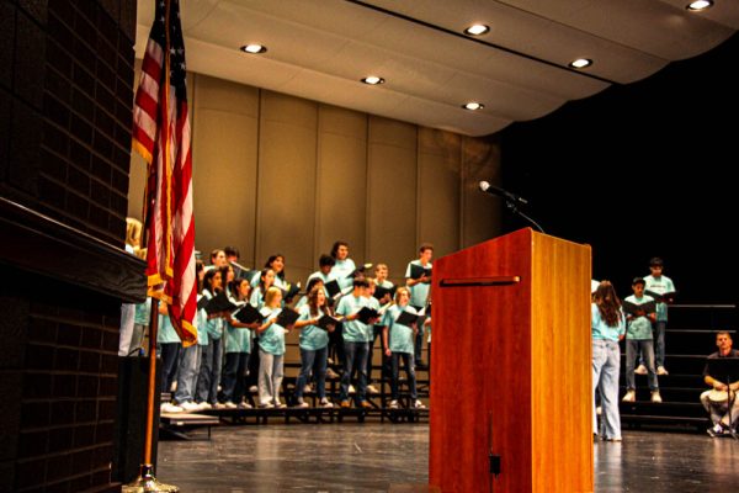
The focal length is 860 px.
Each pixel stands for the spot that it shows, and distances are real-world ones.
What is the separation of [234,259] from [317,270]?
3.67m

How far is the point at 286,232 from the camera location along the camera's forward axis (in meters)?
15.4

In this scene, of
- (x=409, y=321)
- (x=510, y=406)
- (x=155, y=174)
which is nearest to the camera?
(x=510, y=406)

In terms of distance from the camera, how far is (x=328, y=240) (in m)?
15.9

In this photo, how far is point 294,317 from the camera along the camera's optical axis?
1106 cm

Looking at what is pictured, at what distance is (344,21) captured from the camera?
1225 cm

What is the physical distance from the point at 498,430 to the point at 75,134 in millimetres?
2214

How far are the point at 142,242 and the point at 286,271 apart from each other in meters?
10.2

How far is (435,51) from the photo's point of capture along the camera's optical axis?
13.3 metres

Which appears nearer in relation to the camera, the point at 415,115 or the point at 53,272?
the point at 53,272

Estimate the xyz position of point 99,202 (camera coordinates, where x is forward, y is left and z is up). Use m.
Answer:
(2.90, 0.91, 0.15)

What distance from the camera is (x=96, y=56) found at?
2.86 meters

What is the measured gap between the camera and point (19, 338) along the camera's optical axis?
7.34 feet

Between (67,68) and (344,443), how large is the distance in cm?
626

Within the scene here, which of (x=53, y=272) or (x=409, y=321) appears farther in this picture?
(x=409, y=321)

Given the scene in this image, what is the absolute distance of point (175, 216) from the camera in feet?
15.3

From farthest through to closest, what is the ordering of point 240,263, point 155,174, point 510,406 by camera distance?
point 240,263
point 155,174
point 510,406

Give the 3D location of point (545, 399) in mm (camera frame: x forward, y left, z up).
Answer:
(3846, -782, -683)

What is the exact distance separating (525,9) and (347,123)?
5239mm

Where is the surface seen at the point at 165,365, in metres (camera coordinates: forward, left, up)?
(9.48, 2.24, -1.31)

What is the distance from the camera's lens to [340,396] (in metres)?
12.1

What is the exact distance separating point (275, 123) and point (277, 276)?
13.3ft

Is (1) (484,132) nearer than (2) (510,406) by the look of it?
No
